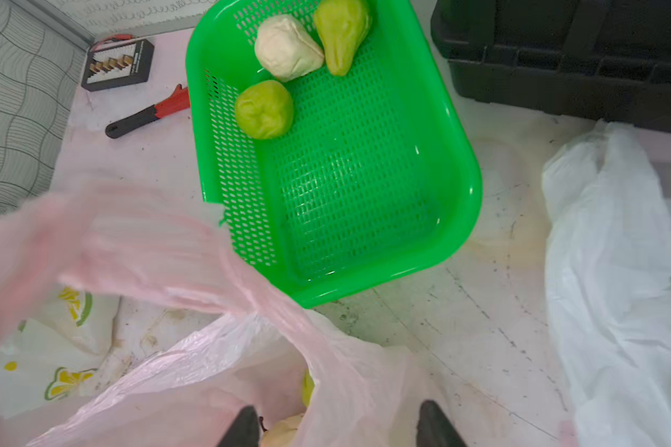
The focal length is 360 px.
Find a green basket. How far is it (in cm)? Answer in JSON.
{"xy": [351, 201], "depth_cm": 42.9}
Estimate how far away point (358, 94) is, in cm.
45.6
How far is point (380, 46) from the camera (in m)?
0.455
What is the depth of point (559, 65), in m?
0.282
